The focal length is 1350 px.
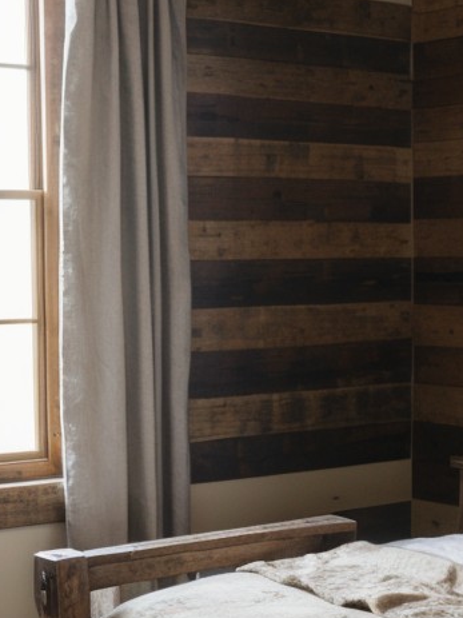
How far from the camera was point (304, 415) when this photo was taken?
4974 mm

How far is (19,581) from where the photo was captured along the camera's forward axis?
4.35 meters

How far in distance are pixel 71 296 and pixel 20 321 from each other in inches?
10.0

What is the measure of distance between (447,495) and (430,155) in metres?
1.31

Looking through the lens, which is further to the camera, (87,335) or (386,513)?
(386,513)

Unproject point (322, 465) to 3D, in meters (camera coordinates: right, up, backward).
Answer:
(0.34, -0.58, -5.02)

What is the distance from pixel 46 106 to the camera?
174 inches

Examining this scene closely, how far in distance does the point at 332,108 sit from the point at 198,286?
889 millimetres

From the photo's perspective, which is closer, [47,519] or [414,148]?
[47,519]

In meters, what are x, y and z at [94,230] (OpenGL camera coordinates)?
(-0.43, 0.25, -4.32)

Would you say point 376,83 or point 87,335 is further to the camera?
point 376,83

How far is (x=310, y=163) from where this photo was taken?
496cm

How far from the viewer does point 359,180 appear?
16.8ft

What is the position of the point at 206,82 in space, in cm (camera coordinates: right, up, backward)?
(-9, 79, -472)

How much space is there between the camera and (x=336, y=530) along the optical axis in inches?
141

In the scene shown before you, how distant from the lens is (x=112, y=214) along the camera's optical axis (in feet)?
14.2

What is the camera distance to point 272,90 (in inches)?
192

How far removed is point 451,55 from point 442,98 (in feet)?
0.53

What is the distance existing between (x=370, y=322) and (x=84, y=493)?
1422 mm

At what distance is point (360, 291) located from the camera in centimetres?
512

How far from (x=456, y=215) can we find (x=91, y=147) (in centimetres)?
152
